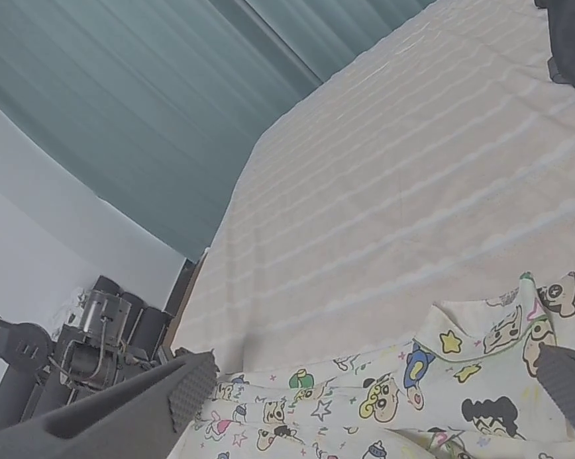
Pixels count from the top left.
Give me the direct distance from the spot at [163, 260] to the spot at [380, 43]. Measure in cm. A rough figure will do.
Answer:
207 cm
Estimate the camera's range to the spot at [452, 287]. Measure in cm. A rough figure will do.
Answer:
33 cm
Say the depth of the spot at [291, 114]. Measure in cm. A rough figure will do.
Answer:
140 cm
